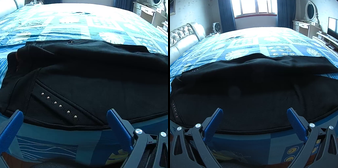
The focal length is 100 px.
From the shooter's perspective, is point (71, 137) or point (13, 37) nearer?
point (71, 137)

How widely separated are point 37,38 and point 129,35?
0.471 meters

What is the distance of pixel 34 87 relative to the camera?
194 mm

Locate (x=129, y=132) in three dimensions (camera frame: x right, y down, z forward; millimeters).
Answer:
(40, 41, 74)

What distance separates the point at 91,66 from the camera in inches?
9.87

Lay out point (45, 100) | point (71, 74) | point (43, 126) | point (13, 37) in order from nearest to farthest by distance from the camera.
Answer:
point (43, 126), point (45, 100), point (71, 74), point (13, 37)

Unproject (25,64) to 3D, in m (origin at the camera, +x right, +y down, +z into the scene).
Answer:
(-0.150, -0.052, 0.228)

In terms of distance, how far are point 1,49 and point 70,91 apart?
37.8 cm

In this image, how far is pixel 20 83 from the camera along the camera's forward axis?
188mm

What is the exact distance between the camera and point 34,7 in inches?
39.66

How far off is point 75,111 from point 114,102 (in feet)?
0.272

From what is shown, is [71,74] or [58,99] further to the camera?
[71,74]

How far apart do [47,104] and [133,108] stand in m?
0.179

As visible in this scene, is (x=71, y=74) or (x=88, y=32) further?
(x=88, y=32)

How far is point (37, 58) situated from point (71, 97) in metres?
0.137

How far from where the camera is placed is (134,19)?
2.814 feet

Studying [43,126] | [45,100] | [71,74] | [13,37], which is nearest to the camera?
[43,126]

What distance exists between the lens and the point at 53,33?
0.401 meters

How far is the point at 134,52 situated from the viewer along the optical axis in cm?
33.0

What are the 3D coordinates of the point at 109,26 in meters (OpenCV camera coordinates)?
(0.169, -0.344, 0.537)

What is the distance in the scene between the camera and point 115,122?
0.322ft

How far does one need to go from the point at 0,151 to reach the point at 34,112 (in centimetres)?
12.9

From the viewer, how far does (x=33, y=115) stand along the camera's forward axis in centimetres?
16.5
